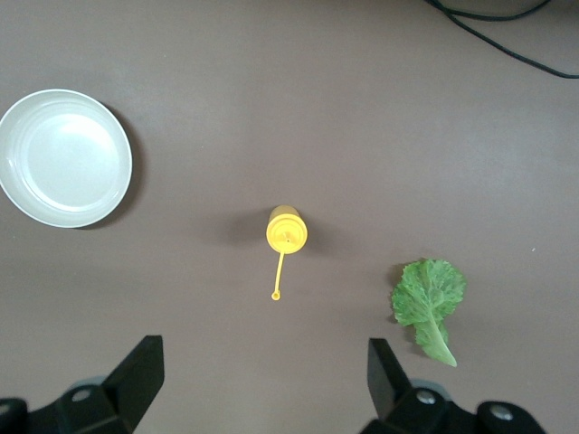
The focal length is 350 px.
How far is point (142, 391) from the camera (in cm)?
12.9
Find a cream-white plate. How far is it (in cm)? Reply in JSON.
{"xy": [63, 157], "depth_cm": 52.4}
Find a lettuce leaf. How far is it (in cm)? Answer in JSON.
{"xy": [428, 294], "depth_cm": 54.9}
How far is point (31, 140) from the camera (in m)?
0.518
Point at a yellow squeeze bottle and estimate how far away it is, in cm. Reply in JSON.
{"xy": [287, 228], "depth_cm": 39.8}
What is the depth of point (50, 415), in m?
0.101
